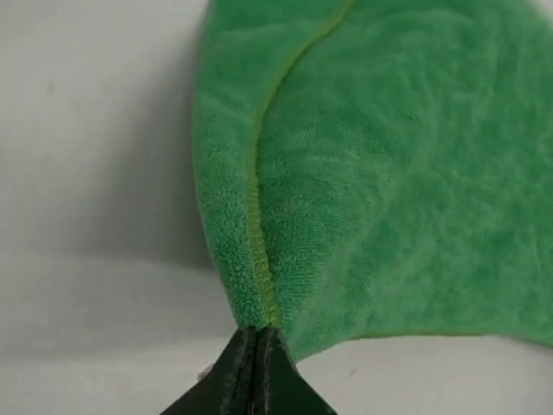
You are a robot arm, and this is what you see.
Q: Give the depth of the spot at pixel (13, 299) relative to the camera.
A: That's 25.8 centimetres.
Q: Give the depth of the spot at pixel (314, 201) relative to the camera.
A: That's 24.1 centimetres.
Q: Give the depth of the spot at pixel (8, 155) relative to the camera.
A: That's 26.2 centimetres.
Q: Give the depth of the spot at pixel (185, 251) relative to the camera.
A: That's 30.4 centimetres.
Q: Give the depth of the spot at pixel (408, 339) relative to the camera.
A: That's 37.3 centimetres.
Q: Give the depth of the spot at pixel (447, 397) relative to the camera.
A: That's 39.5 centimetres.
